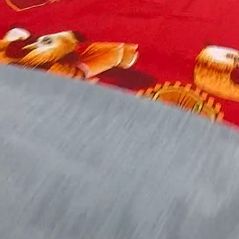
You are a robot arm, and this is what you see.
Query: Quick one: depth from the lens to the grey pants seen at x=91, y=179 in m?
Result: about 0.183 m
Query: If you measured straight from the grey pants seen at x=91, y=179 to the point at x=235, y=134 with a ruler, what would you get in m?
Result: about 0.113 m
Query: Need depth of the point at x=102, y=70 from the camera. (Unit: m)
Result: about 0.276 m
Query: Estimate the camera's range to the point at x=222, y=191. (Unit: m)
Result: about 0.167 m
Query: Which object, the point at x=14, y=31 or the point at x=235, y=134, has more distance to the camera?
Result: the point at x=14, y=31
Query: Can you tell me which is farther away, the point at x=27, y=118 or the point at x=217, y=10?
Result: the point at x=217, y=10
